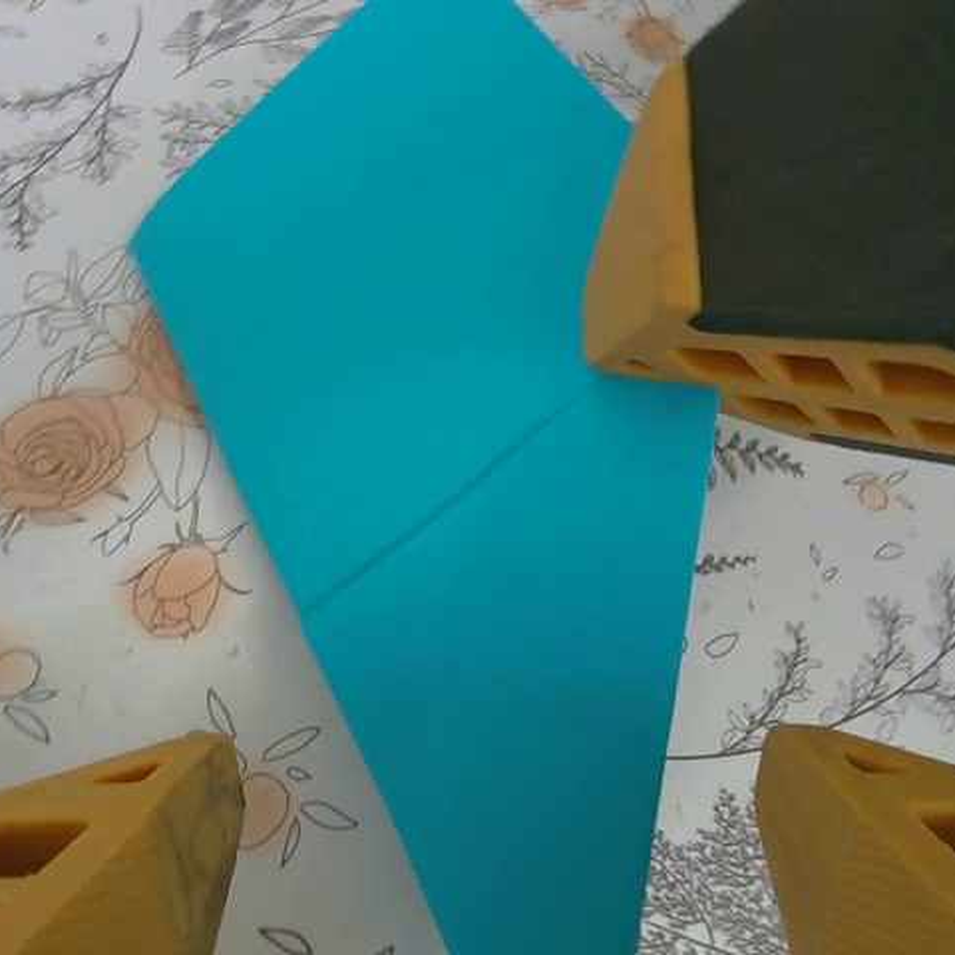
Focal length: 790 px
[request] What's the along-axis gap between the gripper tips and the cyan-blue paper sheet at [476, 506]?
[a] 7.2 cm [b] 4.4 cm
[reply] [b] 4.4 cm
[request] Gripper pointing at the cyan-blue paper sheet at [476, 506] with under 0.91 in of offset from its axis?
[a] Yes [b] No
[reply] [a] Yes
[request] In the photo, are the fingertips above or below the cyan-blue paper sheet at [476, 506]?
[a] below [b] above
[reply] [a] below
